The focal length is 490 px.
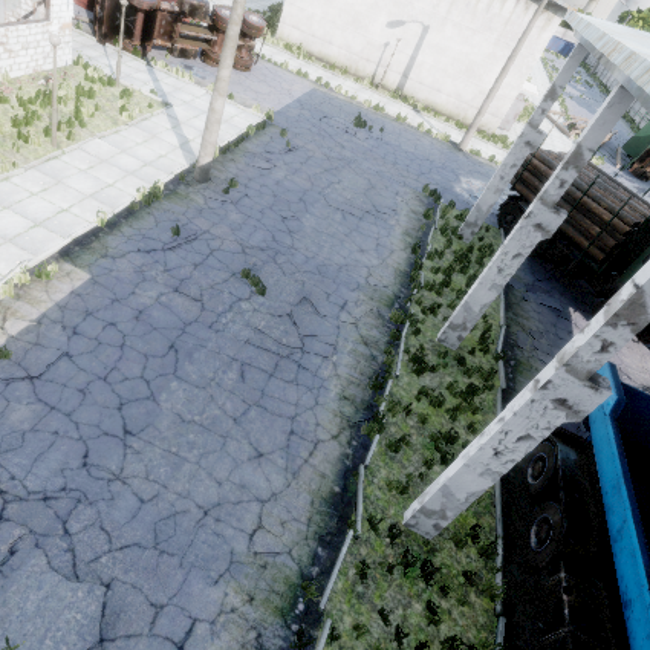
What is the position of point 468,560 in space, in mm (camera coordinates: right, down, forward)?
(2731, 4499, 10128)

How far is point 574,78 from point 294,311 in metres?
74.7

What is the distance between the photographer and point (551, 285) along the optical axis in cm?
1990

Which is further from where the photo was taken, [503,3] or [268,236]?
[503,3]

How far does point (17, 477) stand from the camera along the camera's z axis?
802 centimetres

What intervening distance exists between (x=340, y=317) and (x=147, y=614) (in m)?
8.34

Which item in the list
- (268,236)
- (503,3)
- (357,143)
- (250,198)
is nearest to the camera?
(268,236)

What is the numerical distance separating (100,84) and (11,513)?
17123 millimetres

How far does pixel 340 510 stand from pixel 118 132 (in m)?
14.9

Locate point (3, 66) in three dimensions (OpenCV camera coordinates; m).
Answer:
(-11.78, -9.48, 16.38)

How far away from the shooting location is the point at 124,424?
9.36 meters

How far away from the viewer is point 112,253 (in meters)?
12.4

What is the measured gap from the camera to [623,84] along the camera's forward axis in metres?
8.96

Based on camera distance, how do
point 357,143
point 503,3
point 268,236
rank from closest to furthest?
point 268,236 → point 357,143 → point 503,3

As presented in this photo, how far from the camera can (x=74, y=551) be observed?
7.65 meters

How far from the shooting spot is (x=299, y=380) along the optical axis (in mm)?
11745

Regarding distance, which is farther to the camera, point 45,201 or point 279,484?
point 45,201

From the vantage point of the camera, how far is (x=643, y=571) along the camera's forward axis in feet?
25.0

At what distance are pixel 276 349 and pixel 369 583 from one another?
533cm

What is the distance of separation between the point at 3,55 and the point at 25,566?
17.6 m

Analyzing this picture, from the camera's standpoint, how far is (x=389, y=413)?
1204cm

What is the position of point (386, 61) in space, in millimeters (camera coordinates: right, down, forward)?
(4015, -17607, 31606)

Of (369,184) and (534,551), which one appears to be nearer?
(534,551)
